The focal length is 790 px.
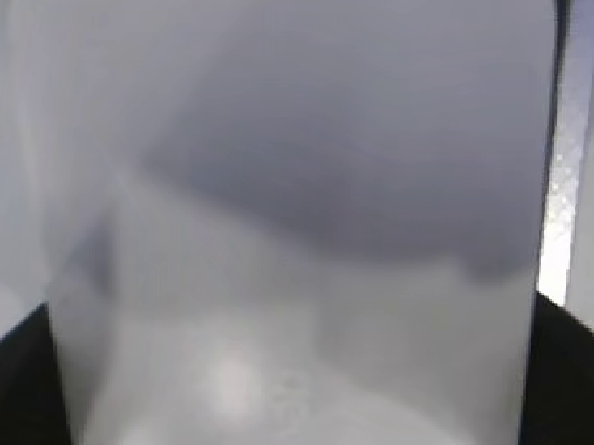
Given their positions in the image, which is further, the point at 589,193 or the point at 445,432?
the point at 589,193

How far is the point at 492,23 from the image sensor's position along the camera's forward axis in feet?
0.291

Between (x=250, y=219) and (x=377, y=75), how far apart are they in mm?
23

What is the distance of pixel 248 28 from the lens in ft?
0.291

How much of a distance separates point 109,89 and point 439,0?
0.039 meters

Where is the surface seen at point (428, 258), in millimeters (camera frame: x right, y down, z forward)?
(16, 4, 99)

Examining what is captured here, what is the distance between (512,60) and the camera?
90 millimetres

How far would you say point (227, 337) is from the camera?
102 millimetres

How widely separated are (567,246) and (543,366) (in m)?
0.041

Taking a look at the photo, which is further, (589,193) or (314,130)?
(589,193)

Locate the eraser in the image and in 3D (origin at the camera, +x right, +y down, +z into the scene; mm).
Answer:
(287, 222), at (-1, 0, 97)

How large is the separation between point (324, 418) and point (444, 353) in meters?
0.018

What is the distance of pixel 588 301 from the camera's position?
15.0 centimetres

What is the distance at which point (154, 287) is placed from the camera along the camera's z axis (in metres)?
0.100

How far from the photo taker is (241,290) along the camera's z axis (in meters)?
0.100

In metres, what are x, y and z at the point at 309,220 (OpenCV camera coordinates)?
(0.002, 0.000, 0.097)

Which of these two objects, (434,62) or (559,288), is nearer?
(434,62)

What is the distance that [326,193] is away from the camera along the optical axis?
0.313ft
